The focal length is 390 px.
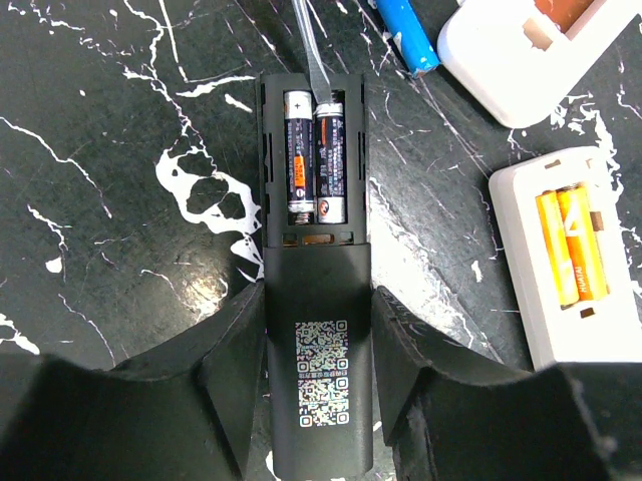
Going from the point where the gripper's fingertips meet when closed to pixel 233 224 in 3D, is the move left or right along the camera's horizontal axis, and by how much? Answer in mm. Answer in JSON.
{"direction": "left", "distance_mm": 32}

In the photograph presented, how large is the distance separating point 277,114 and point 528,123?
0.090 metres

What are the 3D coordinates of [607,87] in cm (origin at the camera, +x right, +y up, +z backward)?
(11.4, 6.3, -15.5)

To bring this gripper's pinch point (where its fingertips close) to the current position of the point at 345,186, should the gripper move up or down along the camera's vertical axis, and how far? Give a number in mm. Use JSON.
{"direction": "up", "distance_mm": 39}

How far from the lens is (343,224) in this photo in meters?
0.135

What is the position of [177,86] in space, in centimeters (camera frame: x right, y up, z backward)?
(-5.3, 5.7, -14.1)

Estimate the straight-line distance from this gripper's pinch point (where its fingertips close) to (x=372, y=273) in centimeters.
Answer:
2.4

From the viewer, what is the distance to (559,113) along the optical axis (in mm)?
155

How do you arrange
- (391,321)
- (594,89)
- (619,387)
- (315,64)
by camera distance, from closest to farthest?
1. (619,387)
2. (391,321)
3. (315,64)
4. (594,89)

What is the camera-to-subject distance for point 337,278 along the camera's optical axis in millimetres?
134

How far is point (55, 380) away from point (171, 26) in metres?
0.139

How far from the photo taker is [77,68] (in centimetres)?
13.7

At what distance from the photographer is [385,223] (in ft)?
0.504

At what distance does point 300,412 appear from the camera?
0.446 feet

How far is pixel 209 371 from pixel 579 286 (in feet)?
0.454

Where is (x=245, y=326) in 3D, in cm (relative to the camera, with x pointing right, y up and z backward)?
(-2.1, -2.2, -10.5)

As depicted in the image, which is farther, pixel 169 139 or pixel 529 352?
pixel 529 352

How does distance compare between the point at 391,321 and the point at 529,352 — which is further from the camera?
the point at 529,352

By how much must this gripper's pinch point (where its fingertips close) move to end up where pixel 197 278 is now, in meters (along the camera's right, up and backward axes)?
(-0.046, 0.006, 0.000)

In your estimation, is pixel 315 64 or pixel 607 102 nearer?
pixel 315 64

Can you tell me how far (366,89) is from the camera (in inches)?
5.35

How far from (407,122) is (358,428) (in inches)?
4.50

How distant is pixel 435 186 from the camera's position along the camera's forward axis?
0.154m

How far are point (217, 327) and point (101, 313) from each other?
0.250 feet

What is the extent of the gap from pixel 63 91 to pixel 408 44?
12.4 centimetres

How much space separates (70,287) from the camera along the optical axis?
0.478ft

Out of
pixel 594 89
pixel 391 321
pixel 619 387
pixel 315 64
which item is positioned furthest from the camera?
pixel 594 89
